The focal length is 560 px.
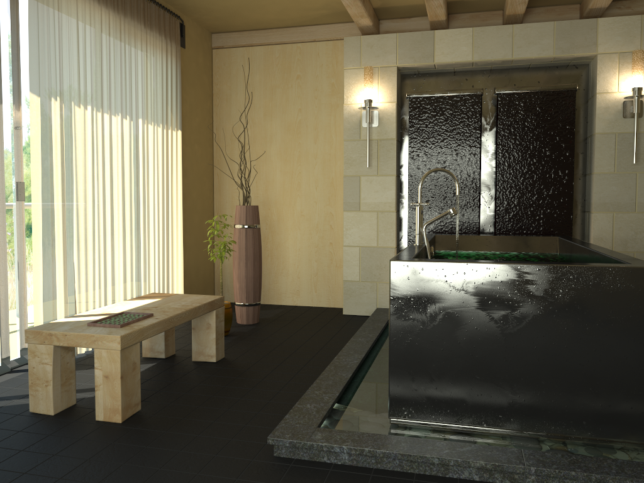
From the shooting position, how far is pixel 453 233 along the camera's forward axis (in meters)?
4.70

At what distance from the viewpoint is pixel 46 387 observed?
261cm

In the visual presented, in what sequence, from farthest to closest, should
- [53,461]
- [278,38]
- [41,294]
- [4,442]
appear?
[278,38] > [41,294] > [4,442] > [53,461]

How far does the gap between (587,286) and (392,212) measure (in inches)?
104

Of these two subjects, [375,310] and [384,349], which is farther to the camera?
[375,310]

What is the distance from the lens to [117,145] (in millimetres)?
3966

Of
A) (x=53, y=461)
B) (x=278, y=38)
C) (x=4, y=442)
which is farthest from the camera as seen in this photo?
(x=278, y=38)

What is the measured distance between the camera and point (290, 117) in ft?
17.5

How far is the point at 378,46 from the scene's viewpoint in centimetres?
476

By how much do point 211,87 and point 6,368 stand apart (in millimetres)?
3231

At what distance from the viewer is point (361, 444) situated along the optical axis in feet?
6.96

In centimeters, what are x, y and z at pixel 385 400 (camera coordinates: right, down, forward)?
(31, 84, 278)

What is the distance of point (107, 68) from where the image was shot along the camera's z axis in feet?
12.6

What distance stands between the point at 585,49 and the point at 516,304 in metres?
2.96

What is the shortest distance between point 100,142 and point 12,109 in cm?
57

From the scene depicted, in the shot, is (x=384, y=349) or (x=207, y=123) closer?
(x=384, y=349)

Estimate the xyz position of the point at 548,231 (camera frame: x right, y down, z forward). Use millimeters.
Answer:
(1833, -10, 4509)

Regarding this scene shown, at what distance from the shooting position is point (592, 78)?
14.8ft

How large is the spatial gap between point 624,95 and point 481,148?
1124 millimetres

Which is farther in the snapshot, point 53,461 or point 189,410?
point 189,410

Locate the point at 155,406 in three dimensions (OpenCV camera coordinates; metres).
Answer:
(-0.82, 0.85, 2.73)

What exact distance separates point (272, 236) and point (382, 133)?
148 centimetres

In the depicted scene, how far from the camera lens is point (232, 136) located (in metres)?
5.48
